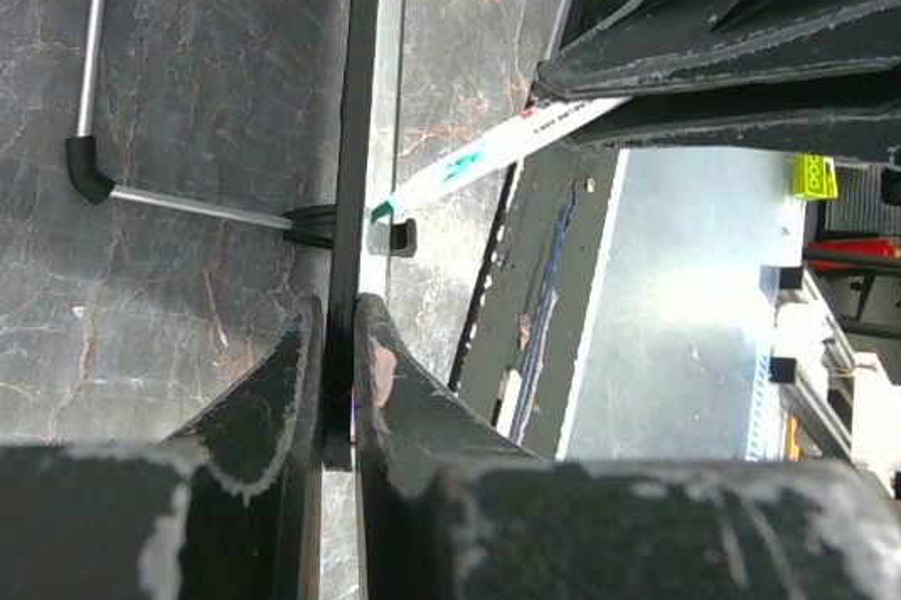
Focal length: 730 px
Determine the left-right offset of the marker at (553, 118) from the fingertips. It comes to 0.05 metres to the right.
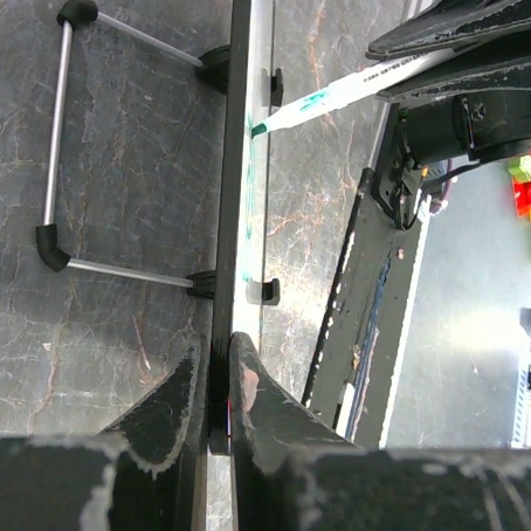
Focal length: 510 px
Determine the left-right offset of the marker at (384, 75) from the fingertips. It comes to 0.06 metres to the right.
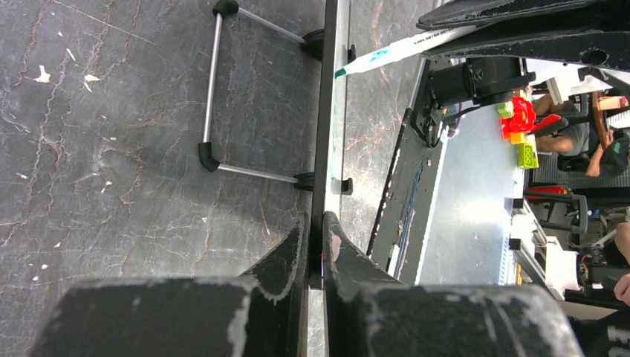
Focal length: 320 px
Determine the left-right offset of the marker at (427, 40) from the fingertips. It comes to 0.06 metres to the right.
